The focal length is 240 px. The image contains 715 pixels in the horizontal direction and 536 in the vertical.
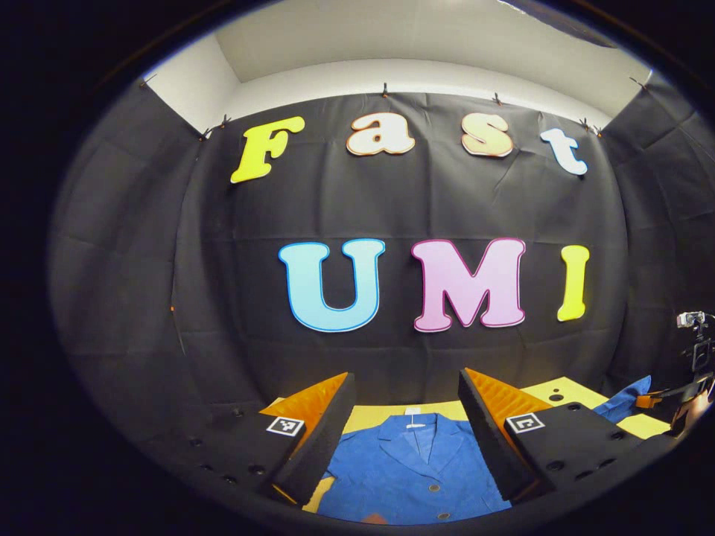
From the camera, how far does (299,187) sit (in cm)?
77.8

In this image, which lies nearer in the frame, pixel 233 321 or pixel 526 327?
pixel 526 327

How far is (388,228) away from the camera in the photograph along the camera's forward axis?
2.334 feet

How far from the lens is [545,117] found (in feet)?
1.945

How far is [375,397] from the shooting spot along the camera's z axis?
27.39 inches

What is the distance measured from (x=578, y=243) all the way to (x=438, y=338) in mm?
663

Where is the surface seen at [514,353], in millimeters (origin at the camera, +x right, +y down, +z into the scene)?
(520, 340, 633)

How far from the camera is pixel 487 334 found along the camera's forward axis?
651 mm

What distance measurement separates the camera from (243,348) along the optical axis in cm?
82.7

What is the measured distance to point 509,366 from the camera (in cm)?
63.6

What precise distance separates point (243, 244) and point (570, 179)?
49.98 inches

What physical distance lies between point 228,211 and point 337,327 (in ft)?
2.077

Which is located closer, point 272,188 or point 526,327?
point 526,327

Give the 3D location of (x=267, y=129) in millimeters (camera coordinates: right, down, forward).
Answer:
(-431, -671, 825)

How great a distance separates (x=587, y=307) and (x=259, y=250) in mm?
1242

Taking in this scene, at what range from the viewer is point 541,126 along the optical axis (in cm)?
60.3

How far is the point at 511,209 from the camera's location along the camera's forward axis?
63.4cm

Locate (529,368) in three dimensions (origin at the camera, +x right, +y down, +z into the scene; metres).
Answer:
(0.603, 0.421, 0.622)

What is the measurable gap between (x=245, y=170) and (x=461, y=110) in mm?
890

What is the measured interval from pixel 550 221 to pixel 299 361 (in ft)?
3.423
